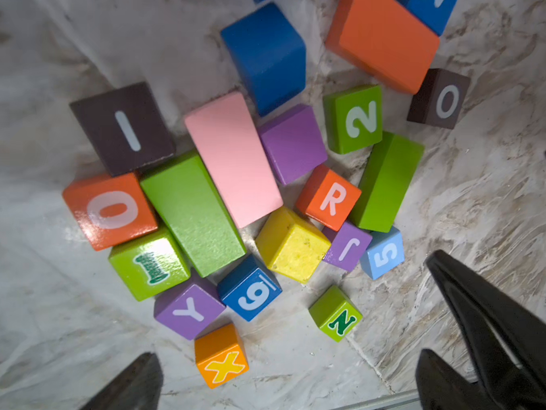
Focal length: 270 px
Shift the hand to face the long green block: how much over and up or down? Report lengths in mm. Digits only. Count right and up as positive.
[63, 24]

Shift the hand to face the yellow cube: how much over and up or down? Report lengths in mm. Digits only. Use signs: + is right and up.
[2, 5]

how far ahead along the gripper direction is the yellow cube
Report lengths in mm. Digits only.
62

